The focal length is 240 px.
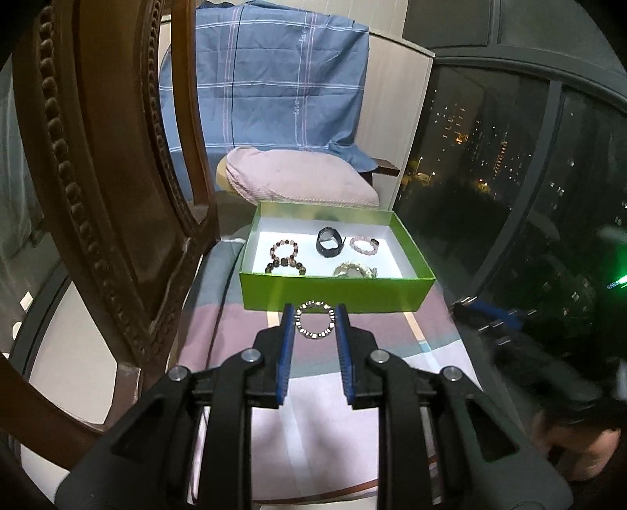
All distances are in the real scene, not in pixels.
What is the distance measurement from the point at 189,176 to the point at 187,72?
16.0cm

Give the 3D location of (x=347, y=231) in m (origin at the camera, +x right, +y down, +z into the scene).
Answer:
(0.070, -0.036, 0.487)

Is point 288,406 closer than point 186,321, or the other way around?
point 288,406

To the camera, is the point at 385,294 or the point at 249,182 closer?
the point at 385,294

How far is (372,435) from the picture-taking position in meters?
0.198

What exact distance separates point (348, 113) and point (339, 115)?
0.045 m

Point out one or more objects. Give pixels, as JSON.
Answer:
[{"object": "silver beaded ring bracelet", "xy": [314, 324]}, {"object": "striped cloth", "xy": [235, 345]}]

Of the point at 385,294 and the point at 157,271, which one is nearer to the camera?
the point at 157,271

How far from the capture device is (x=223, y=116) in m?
0.841

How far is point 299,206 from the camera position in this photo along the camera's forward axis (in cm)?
45.2

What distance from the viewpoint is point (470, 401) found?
4.8 centimetres

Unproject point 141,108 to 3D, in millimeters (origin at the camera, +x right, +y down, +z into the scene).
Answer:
(-161, -132, 153)

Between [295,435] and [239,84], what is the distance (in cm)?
110.5

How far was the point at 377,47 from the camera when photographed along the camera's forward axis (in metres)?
0.799

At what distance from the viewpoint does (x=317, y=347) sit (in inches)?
11.41

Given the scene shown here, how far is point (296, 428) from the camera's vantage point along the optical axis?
200mm

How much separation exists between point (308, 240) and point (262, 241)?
0.295 feet

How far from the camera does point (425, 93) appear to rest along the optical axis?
964 mm
